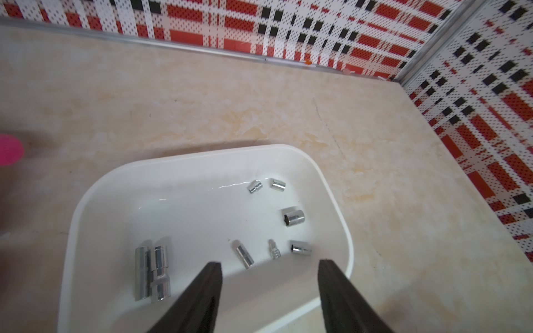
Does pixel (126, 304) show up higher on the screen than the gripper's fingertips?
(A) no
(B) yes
(A)
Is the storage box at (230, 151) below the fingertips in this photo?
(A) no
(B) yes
(A)
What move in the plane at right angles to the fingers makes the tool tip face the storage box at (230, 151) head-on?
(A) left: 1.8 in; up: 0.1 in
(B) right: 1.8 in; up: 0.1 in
(A)
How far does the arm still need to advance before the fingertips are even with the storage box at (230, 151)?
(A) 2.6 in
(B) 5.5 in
(B)
